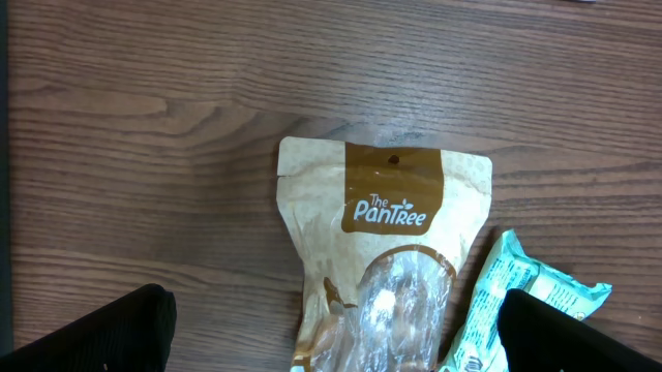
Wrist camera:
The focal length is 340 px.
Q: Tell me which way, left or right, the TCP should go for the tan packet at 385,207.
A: It's right for the tan packet at 385,207.
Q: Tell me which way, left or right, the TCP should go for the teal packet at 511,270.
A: It's right for the teal packet at 511,270.
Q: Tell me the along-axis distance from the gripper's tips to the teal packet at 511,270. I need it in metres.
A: Around 0.113 metres forward.
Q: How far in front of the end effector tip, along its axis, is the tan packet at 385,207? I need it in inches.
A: About 4.7 inches.
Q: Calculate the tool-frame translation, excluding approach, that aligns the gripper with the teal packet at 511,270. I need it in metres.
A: Move 0.125 metres right and 0.082 metres down.
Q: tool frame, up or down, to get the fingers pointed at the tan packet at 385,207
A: Go down.
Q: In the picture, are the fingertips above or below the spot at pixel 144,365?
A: In the picture, the fingertips are above the spot at pixel 144,365.
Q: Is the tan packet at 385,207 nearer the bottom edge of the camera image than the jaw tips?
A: No.
